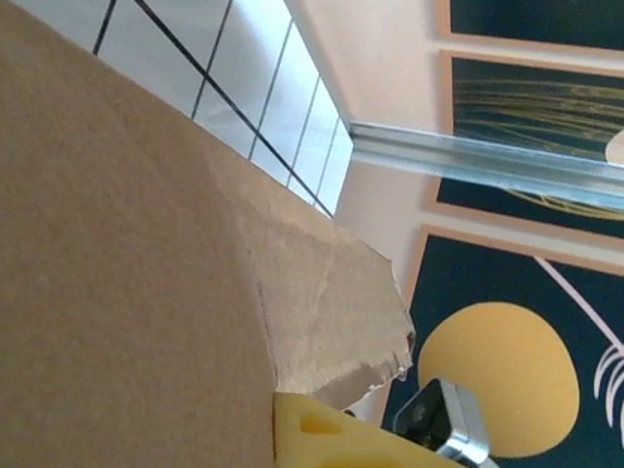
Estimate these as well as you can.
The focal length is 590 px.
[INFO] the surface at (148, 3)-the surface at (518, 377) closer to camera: the surface at (148, 3)
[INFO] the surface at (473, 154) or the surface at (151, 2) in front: the surface at (151, 2)
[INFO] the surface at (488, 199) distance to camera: 77.0 centimeters
